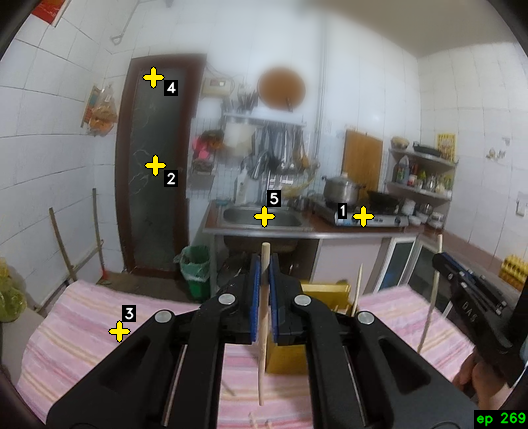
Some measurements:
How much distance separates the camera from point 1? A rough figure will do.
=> Approximately 1.2 metres.
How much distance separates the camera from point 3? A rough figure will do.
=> Roughly 0.3 metres.
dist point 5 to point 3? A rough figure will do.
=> It comes to 1.0 metres.
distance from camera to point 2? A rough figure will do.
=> 1.4 metres or so.
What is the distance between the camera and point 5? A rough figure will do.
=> Roughly 1.2 metres from the viewpoint.
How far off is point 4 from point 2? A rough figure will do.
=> I'd say 0.7 metres.
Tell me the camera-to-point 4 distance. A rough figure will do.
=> Around 1.2 metres.
